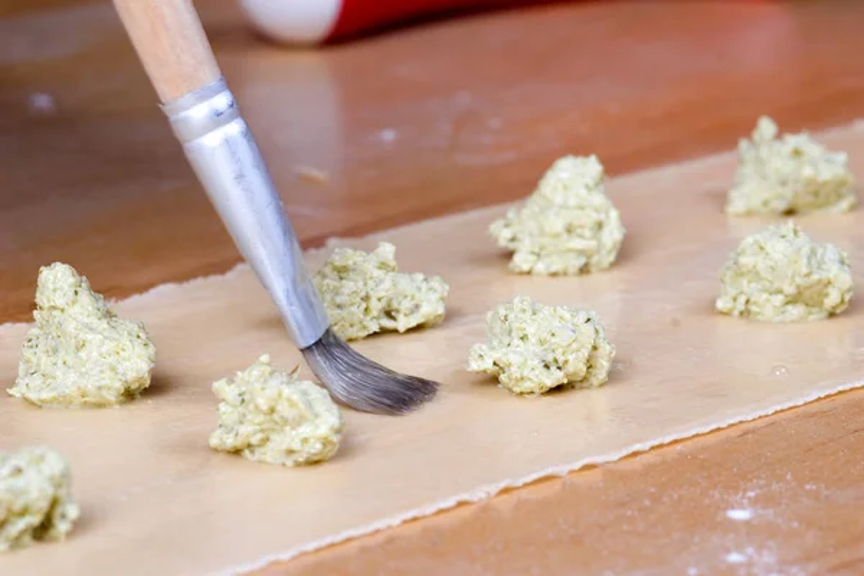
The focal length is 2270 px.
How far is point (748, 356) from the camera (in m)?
0.37
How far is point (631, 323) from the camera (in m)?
0.39
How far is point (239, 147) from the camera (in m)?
0.35
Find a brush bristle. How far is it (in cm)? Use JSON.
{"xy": [365, 379], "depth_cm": 35.2}
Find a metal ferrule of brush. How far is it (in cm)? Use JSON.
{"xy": [246, 203], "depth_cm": 34.8}
